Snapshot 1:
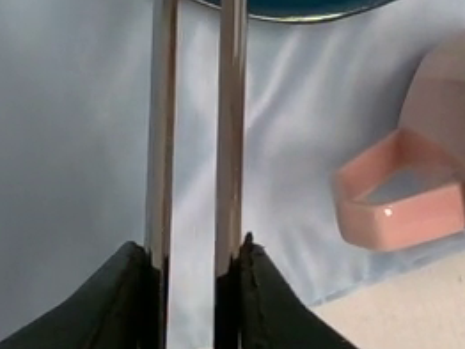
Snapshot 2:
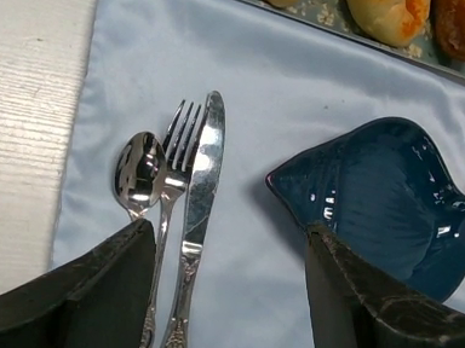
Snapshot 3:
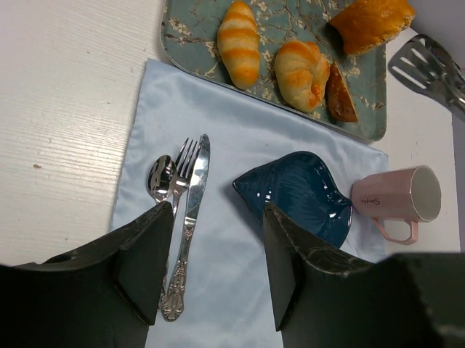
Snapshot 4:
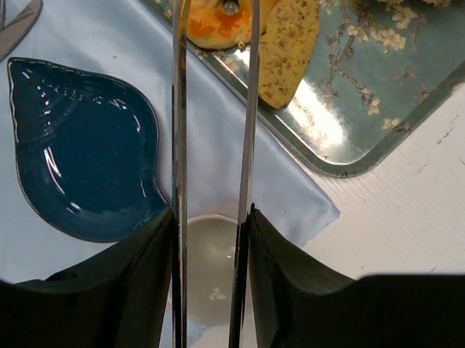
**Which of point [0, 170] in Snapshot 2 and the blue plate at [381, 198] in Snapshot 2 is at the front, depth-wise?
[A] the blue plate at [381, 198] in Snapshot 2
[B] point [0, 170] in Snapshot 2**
[B] point [0, 170] in Snapshot 2

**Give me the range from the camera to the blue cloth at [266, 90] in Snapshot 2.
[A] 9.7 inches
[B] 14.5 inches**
[B] 14.5 inches

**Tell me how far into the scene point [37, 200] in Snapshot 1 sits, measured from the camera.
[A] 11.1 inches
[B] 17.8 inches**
[A] 11.1 inches

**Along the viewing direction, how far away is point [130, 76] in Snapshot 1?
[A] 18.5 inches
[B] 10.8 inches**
[B] 10.8 inches

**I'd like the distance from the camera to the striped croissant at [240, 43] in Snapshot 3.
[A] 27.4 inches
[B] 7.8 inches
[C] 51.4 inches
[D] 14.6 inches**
[D] 14.6 inches

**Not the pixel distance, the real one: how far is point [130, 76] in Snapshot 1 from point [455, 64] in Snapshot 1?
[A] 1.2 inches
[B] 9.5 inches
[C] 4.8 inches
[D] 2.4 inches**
[C] 4.8 inches

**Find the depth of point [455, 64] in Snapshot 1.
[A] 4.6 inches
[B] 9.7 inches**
[B] 9.7 inches

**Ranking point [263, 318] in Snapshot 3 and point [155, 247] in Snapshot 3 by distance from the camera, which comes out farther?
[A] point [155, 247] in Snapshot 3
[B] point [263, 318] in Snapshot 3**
[B] point [263, 318] in Snapshot 3

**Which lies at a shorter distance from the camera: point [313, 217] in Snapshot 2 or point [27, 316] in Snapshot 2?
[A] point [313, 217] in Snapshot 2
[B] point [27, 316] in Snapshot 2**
[B] point [27, 316] in Snapshot 2

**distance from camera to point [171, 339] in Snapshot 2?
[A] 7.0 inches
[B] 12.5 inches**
[B] 12.5 inches

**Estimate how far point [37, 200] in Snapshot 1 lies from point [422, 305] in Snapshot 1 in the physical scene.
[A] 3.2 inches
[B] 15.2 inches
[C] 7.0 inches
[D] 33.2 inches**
[C] 7.0 inches

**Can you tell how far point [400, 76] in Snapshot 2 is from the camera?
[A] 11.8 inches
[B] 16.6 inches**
[B] 16.6 inches

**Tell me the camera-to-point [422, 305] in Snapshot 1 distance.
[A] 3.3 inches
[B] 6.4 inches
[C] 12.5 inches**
[C] 12.5 inches

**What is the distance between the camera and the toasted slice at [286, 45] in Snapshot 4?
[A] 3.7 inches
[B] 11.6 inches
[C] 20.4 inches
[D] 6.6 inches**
[B] 11.6 inches

